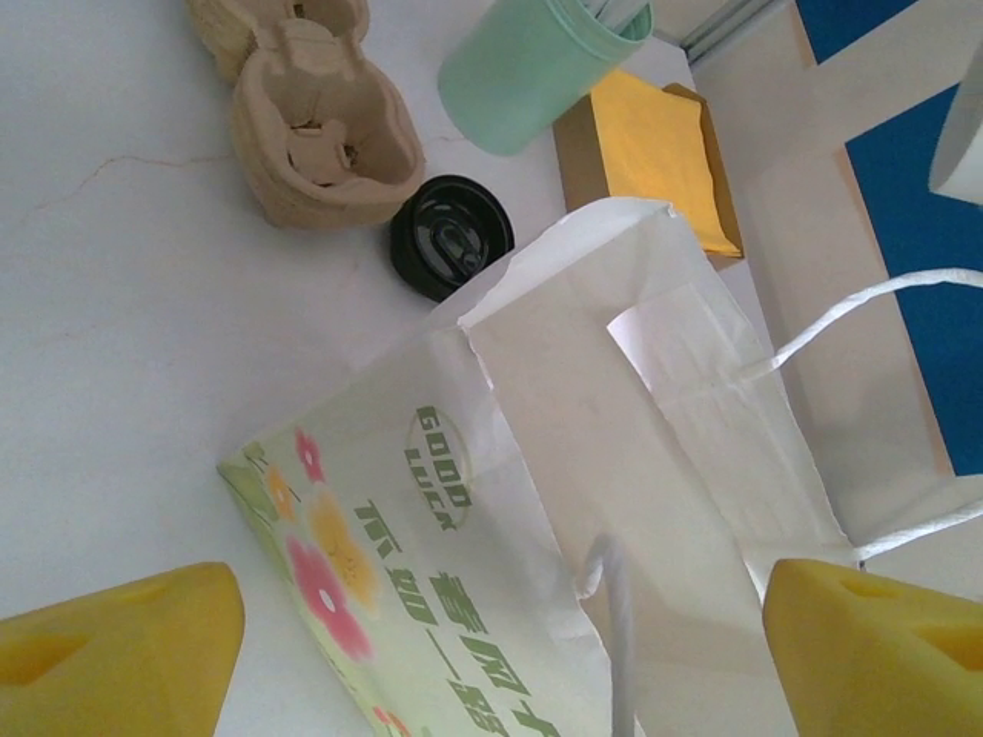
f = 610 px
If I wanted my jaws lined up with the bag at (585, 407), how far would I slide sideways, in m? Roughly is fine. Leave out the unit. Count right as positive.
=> 0.04
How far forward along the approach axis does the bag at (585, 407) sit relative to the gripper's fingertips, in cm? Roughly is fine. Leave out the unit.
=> 17
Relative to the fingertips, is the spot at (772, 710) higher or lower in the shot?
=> lower
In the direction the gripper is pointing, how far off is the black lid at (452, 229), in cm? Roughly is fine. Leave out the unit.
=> 38
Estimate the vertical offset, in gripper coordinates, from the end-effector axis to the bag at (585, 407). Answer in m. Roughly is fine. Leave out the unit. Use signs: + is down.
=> 0.07
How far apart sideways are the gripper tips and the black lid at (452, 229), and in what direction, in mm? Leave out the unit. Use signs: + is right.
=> -35
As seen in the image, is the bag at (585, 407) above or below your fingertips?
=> above
